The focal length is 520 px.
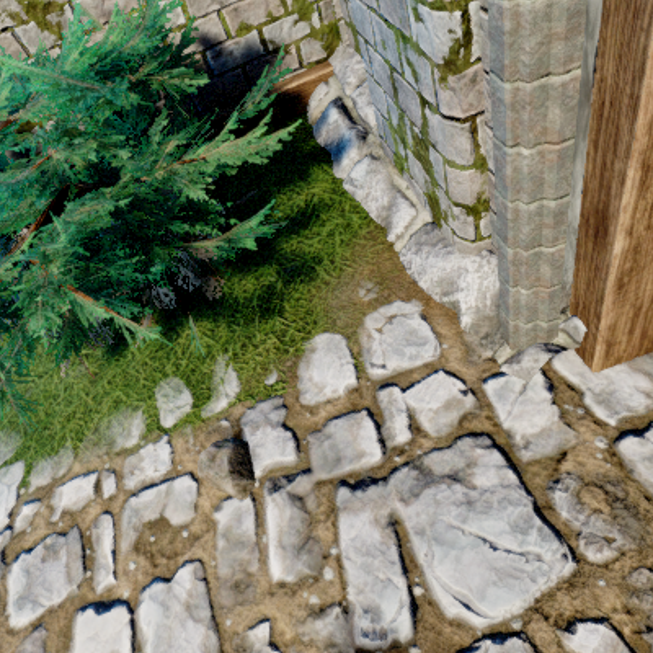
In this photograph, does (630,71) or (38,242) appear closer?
(630,71)

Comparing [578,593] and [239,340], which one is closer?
[578,593]

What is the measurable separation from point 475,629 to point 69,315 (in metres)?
1.73

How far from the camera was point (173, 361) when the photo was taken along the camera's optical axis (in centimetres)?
259

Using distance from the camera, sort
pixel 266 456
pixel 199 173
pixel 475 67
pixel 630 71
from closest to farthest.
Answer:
pixel 630 71
pixel 475 67
pixel 266 456
pixel 199 173

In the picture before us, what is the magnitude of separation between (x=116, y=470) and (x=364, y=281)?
1432 millimetres

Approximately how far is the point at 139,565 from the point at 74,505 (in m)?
0.49

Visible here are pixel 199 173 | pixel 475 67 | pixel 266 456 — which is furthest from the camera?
pixel 199 173

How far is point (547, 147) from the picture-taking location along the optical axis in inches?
51.2

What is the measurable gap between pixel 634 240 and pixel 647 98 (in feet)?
1.47

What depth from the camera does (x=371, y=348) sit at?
2.25 meters

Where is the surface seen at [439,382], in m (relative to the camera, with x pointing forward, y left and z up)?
(2.09, -0.42, -0.20)

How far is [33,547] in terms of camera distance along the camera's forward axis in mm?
2325

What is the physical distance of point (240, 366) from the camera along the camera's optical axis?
243 centimetres

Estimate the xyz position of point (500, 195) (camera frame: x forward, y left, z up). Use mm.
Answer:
(1486, -478, 376)

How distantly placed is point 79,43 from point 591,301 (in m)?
2.38

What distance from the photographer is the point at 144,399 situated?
2.53 m

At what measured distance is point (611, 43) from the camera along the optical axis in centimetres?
112

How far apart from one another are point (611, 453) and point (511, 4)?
4.55 ft

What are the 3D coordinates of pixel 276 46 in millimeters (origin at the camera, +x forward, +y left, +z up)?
(3283, 337, 1882)

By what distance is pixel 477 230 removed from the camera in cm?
206

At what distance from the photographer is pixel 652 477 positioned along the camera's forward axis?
1743mm
